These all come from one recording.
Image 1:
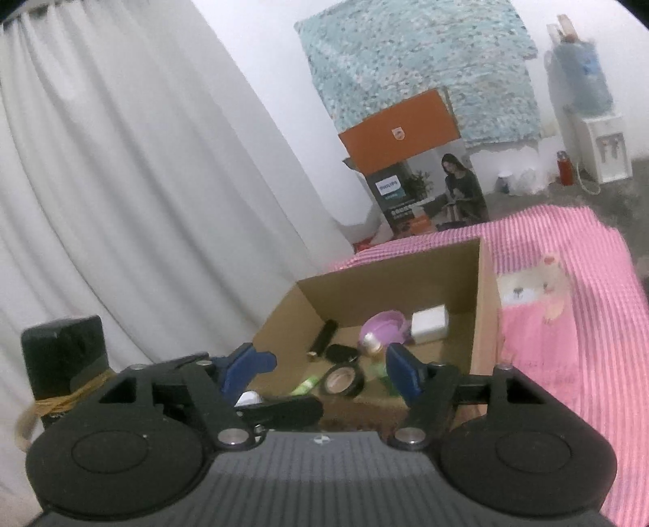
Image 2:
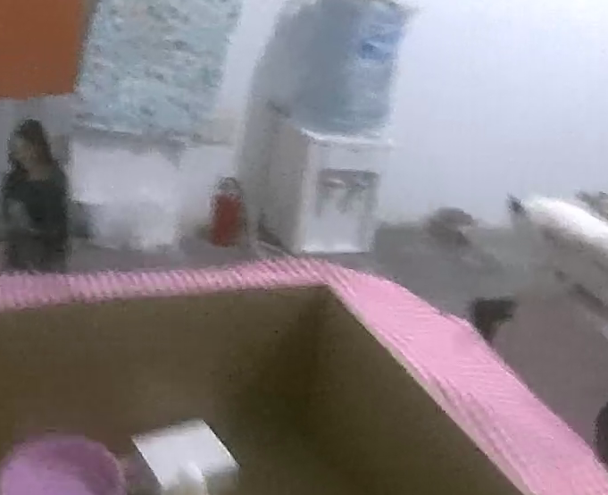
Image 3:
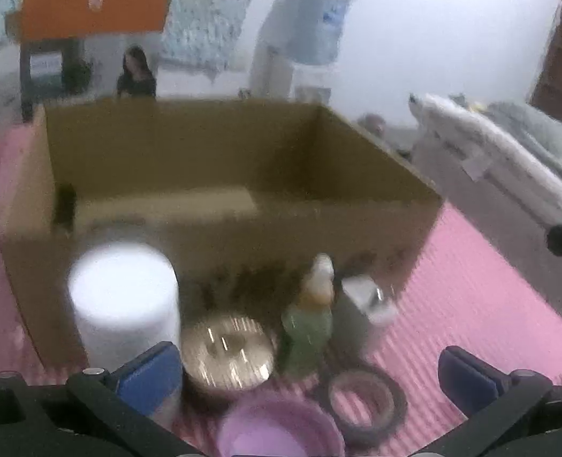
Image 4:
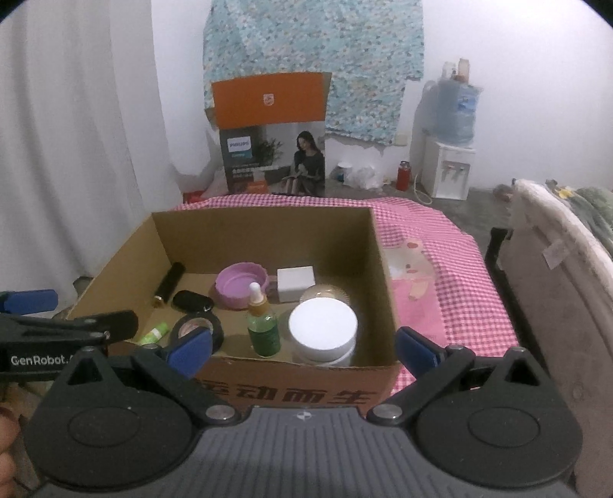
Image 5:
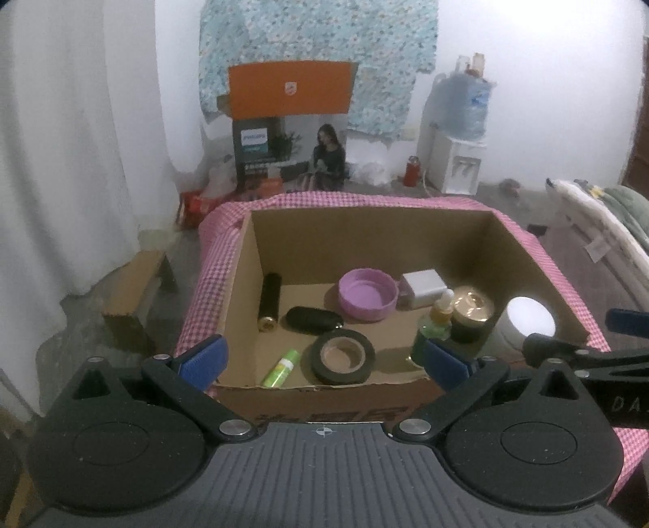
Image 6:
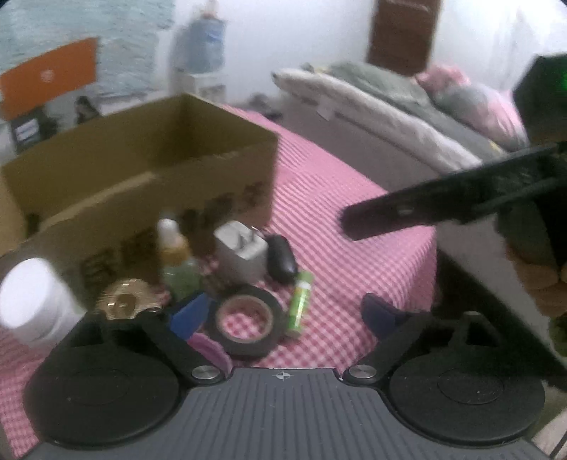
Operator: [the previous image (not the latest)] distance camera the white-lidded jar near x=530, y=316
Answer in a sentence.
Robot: From where the picture was taken, the white-lidded jar near x=530, y=316 is about 204 mm away.
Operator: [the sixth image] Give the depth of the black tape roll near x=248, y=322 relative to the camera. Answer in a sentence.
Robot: The camera sees the black tape roll near x=248, y=322 at a depth of 213 mm.
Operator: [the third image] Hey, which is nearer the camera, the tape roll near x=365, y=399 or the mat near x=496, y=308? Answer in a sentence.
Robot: Looking at the tape roll near x=365, y=399 and the mat near x=496, y=308, what sits nearer the lens is the tape roll.
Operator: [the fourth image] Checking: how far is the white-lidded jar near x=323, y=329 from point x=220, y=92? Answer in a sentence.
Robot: Measured in 3D, the distance from the white-lidded jar near x=323, y=329 to point x=220, y=92 is 1041 mm.
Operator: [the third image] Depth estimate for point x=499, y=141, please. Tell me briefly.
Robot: Looking through the camera, point x=499, y=141 is about 675 mm away.
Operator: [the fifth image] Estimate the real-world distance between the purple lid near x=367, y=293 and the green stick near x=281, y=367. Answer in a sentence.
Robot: Measured point to point, the purple lid near x=367, y=293 and the green stick near x=281, y=367 are 142 mm apart.
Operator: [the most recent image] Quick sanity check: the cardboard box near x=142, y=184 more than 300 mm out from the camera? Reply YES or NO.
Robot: NO
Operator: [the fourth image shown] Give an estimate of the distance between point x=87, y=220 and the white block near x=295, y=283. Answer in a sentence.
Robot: The segment joining point x=87, y=220 and the white block near x=295, y=283 has a length of 1187 mm.
